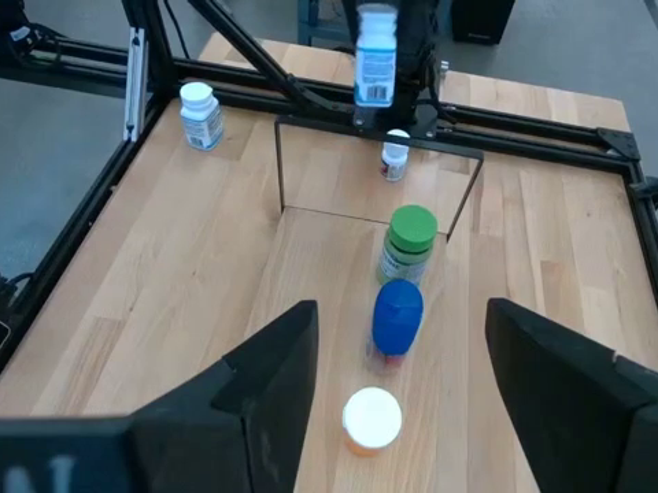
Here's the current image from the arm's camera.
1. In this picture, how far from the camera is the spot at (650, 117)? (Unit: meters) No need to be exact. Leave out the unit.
2.02
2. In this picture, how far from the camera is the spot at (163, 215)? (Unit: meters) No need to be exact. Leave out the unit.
0.59
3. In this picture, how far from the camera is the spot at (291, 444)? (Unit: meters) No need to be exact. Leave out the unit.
0.08
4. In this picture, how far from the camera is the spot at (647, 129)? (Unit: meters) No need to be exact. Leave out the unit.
1.96
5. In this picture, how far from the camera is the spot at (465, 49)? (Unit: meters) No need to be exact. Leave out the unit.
2.24
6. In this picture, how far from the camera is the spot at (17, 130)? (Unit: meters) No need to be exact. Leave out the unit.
1.82
